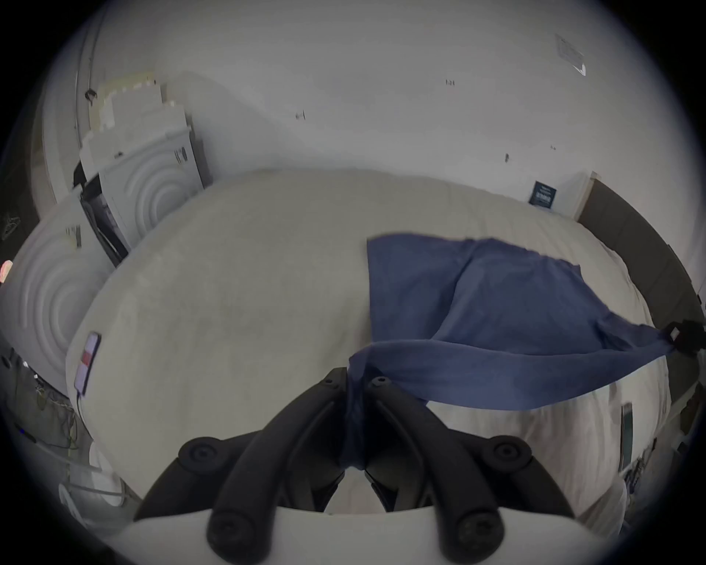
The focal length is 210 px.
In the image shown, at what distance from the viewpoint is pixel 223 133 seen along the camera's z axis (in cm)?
78.5

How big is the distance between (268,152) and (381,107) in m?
0.585

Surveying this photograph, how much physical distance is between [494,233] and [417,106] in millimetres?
640

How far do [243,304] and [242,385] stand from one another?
13.5 cm

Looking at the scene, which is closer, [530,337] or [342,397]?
[342,397]

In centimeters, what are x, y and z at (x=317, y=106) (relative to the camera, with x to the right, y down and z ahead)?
(-15.7, -78.1, 69.8)

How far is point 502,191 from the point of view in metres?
0.824

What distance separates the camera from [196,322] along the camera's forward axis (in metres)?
0.284

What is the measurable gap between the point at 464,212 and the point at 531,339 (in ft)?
1.434

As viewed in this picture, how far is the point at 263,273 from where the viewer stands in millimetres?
363

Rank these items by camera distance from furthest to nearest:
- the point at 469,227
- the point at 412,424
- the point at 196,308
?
the point at 469,227
the point at 196,308
the point at 412,424

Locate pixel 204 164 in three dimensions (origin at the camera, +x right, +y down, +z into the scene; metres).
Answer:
(-0.884, -0.709, 0.912)

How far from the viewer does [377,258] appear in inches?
14.95

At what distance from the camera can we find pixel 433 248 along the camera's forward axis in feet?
1.250

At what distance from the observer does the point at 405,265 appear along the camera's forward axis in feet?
1.142

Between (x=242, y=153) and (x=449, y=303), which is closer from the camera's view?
(x=449, y=303)

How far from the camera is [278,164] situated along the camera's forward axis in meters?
0.913

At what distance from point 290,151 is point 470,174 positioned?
0.872 m

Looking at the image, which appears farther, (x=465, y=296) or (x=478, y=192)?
(x=478, y=192)

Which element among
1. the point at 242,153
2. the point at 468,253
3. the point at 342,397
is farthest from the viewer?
the point at 242,153

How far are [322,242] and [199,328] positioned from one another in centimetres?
28.6

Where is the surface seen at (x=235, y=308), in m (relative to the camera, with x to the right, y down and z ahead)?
(-0.193, 0.042, 0.307)

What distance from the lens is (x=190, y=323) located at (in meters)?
0.281
